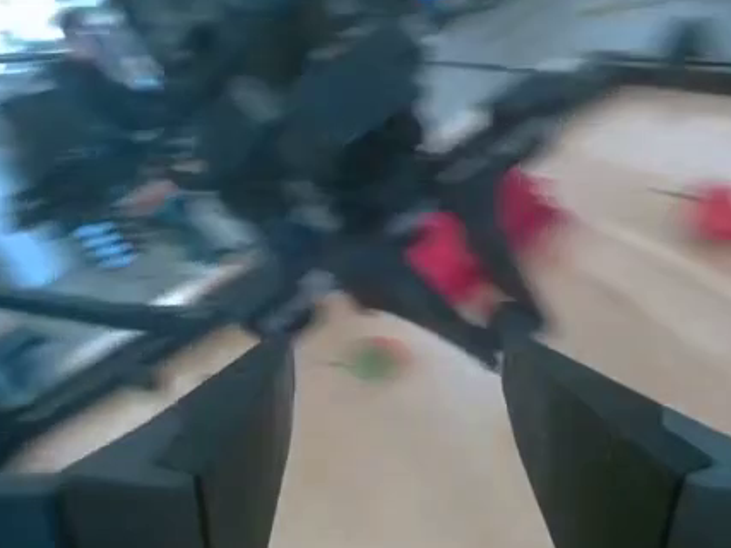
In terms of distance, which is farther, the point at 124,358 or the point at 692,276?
the point at 124,358

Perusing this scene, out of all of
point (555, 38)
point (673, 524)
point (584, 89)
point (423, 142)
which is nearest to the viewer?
point (673, 524)

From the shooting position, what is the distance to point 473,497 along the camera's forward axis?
0.261 m

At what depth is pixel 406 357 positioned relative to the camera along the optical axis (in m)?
0.374

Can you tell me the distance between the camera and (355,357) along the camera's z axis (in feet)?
1.327

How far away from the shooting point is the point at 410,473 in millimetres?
291

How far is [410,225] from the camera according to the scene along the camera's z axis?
0.269 metres

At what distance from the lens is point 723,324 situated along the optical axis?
265mm

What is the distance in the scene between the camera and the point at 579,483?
78 mm

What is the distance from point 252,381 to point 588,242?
331 mm

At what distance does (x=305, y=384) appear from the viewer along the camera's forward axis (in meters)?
0.410

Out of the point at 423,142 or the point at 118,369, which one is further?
the point at 118,369

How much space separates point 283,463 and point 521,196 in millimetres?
339

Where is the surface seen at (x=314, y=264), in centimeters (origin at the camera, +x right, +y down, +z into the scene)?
(-2.5, -0.5, 26.7)

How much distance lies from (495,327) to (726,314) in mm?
112

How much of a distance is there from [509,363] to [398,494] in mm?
204

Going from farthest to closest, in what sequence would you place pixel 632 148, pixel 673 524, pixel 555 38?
1. pixel 555 38
2. pixel 632 148
3. pixel 673 524

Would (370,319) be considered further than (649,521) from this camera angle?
Yes

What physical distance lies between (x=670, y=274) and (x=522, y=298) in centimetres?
9.9

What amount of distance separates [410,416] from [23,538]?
299 mm

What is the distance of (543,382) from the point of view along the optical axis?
88 millimetres

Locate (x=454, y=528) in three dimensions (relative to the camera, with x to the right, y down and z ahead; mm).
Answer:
(40, 115, 253)

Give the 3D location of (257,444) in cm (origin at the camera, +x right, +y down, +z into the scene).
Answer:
(-1.5, 2.4, 7.7)
